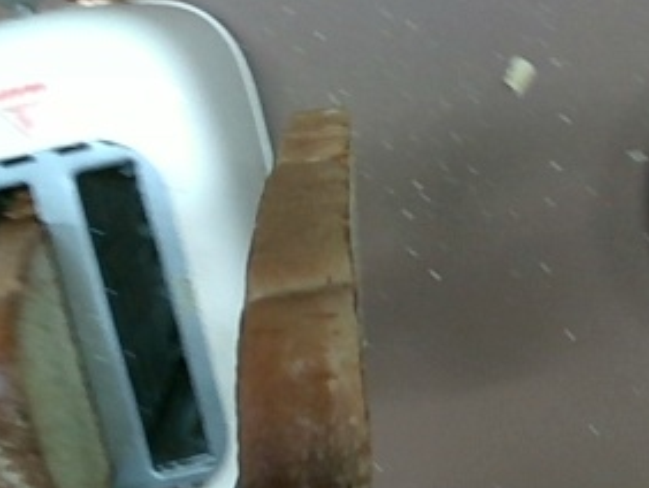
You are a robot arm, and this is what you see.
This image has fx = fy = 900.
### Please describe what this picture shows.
The picture shows a white toaster with a piece of bread in one of its slots, another piece of bread beside it, and a brownish-grey surface with small pale flecks on it.

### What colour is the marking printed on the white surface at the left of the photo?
The marking on the white surface is red or pinkish red.

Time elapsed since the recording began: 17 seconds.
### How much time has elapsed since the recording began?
17 seconds.

### Does the gap between the lens and the surface at (288, 31) exceed 1000 millimetres? Yes or no?
No

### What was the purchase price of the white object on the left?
The purchase price of that object cannot be determined from the photo.

### Work out how far the toaster located at (56, 93) is from the camera's viewpoint. A rough figure will do.
333 millimetres

